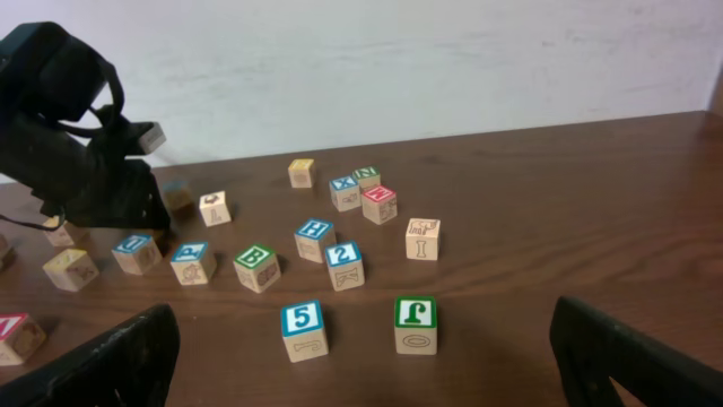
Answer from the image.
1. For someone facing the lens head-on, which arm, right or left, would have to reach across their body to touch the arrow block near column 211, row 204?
Left
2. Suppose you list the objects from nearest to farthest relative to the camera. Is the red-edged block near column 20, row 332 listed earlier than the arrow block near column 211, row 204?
Yes
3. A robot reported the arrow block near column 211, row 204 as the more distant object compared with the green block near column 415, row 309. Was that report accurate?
Yes
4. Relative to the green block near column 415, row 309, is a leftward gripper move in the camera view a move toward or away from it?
Away from
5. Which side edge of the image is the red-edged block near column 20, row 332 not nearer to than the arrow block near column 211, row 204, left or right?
Right
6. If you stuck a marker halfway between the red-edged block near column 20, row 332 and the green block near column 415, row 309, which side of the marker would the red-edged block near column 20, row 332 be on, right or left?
Left
